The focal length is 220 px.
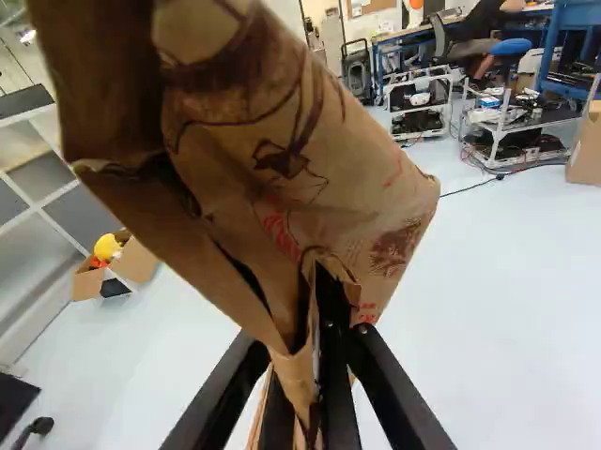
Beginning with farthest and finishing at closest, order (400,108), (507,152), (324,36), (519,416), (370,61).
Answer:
(324,36), (370,61), (400,108), (507,152), (519,416)

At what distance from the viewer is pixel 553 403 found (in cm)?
65.4

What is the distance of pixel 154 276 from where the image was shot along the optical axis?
161.7 centimetres

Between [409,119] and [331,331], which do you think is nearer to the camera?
[331,331]

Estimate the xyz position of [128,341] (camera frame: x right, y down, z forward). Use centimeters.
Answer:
(-99.7, 59.3, 122.5)

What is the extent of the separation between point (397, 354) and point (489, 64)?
3.74 meters

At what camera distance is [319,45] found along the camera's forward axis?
19.737ft

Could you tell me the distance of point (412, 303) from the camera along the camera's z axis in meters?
1.02

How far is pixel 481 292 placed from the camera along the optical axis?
3.228 ft

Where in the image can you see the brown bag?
[292, 179]

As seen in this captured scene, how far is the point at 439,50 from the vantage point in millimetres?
2865

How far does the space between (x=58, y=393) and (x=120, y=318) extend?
427 millimetres

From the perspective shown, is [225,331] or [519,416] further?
[225,331]

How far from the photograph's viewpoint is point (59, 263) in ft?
5.21

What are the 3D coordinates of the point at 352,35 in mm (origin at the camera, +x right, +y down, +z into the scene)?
(1172, -5335, 5918)

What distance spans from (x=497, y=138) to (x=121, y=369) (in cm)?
260.2

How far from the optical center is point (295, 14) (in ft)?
18.36

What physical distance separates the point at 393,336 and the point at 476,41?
4.05 metres
